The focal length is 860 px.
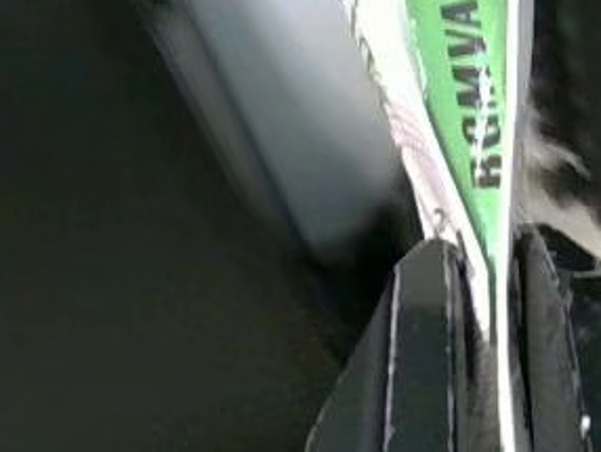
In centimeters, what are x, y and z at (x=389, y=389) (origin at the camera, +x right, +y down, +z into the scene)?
(0.8, 1.4, 7.7)

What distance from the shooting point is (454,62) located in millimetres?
114

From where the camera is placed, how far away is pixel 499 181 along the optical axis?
0.11 metres

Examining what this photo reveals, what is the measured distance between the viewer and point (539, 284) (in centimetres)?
9.3

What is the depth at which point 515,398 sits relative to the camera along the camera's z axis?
9.3cm

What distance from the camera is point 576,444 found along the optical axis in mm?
72

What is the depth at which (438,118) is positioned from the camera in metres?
0.11

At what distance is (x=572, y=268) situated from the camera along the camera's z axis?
90 millimetres

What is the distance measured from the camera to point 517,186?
10.8 cm

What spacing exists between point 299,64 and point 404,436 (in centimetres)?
82.7

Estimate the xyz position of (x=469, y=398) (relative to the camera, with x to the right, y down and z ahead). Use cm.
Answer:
(1.9, 1.9, 9.4)

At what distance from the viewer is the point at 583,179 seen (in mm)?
933

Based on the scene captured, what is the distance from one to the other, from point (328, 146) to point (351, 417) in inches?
34.16

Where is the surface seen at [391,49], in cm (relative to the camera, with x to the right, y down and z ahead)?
(1.3, -2.5, 11.8)
